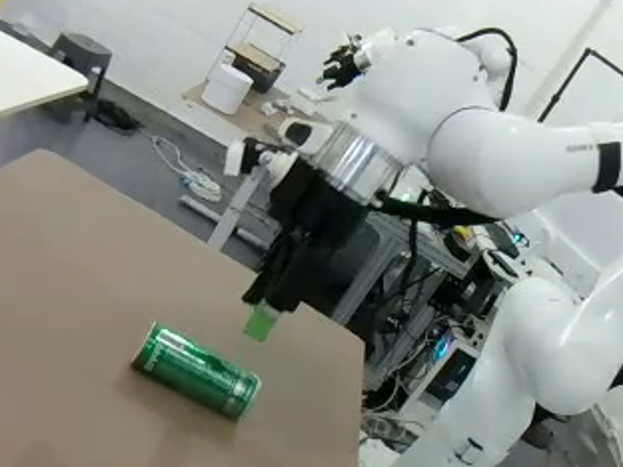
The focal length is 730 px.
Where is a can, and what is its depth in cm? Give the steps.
Location: (196, 370)
Endpoints: (144, 345), (251, 402)
Apparent span = √((251 - 144)² + (402 - 345)²) = 121 px
Actual span ≈ 12.8 cm
Distance = focal length · actual span / apparent span = 730 · 12.8 / 121 = 77.2 cm
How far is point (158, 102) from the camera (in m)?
3.727
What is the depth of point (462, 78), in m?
0.650
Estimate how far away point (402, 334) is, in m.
2.783
